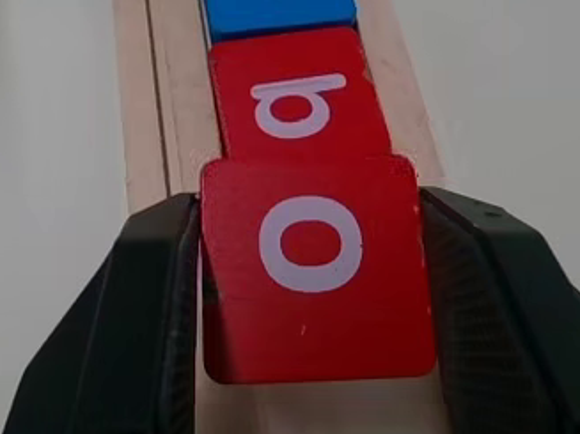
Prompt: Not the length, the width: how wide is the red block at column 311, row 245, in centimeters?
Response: Approx. 2.8 centimeters.

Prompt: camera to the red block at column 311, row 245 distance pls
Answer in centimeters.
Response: Approx. 9.1 centimeters.

